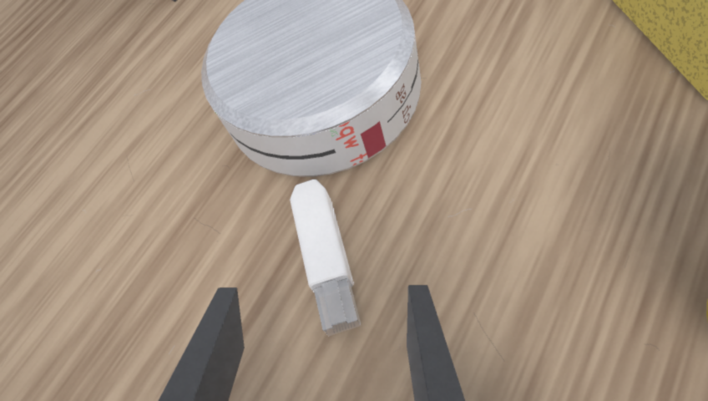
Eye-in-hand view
Straight-line distance, the plug @ column 324, row 257 to point column 2, row 70: 233 millimetres.
The direct distance between point column 153, row 245 and the can @ column 313, row 81 works out to 92 millimetres.
From point column 321, row 205 to point column 508, row 328 it is 75 millimetres.
The estimated depth of the plug @ column 324, row 257 from the camera is 174 millimetres.
The distance between the lens and point column 505, row 169 is 191 millimetres.
Relative to the camera, the can @ column 313, row 81 sits at a depth of 184 millimetres.
